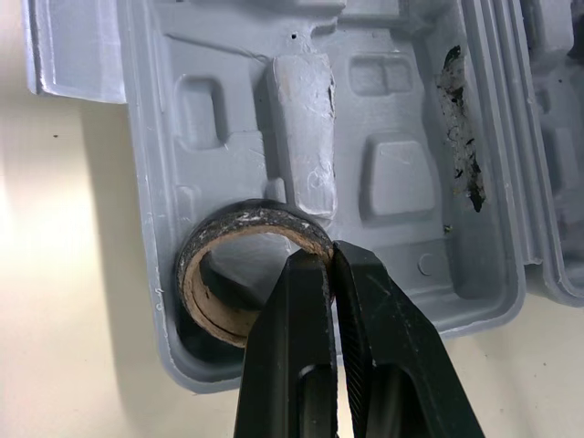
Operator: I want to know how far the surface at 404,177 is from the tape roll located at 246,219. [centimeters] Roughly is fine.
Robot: That's roughly 6 cm.
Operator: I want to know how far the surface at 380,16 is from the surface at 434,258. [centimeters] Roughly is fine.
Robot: That's roughly 9 cm.
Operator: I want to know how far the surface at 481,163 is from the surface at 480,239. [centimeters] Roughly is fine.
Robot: That's roughly 3 cm.
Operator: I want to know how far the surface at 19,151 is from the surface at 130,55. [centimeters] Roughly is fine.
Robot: That's roughly 4 cm.
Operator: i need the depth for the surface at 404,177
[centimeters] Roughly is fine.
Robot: It's roughly 13 cm from the lens.
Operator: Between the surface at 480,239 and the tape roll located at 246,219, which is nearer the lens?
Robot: The tape roll located at 246,219 is nearer.
